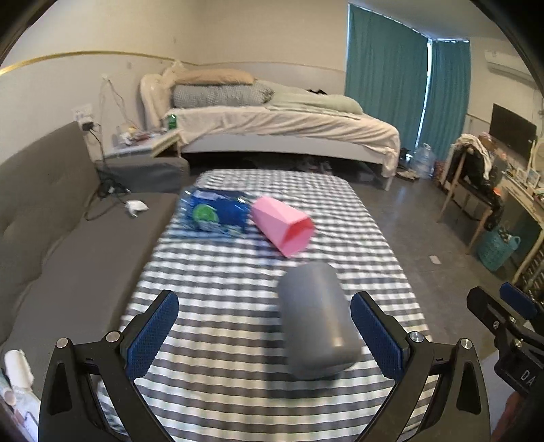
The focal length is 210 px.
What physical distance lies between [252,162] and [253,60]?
1.732 meters

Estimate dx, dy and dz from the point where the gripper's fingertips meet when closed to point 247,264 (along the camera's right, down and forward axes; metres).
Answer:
(-0.025, 0.010, 0.161)

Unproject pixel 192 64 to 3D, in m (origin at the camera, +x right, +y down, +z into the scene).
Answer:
(-0.970, -2.261, 2.017)

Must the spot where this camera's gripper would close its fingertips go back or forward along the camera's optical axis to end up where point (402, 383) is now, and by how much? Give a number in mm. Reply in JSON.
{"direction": "back", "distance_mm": 89}

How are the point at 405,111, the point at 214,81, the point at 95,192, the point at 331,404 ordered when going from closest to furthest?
the point at 331,404 < the point at 95,192 < the point at 214,81 < the point at 405,111

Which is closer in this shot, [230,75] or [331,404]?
[331,404]

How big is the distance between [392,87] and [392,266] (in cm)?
353.2

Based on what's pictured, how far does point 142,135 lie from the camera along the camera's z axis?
114.7 cm

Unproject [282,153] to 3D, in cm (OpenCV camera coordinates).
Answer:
(16.6, -75.3, 190.0)

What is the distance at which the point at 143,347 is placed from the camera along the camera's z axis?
0.066 m

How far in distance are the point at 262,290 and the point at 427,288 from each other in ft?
3.513

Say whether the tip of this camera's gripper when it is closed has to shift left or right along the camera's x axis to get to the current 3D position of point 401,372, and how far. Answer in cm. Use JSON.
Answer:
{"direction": "right", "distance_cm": 5.0}

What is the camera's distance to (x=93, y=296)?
419mm

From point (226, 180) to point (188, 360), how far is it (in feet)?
1.378

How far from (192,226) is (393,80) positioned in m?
3.682

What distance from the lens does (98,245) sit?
573mm

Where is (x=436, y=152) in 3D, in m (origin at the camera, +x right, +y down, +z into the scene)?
(2.770, -1.298, 2.333)

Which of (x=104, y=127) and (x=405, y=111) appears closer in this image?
(x=104, y=127)

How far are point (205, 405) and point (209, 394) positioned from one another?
14mm

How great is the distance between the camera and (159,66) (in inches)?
51.31

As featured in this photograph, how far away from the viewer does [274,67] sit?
7.321ft

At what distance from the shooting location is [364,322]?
9.0 cm

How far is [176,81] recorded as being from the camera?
1.405 meters

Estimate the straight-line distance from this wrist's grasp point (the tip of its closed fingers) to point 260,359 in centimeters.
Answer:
11.0

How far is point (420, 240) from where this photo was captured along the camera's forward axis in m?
1.154

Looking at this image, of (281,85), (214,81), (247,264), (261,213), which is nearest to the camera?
(247,264)

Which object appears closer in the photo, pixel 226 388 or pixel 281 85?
pixel 226 388
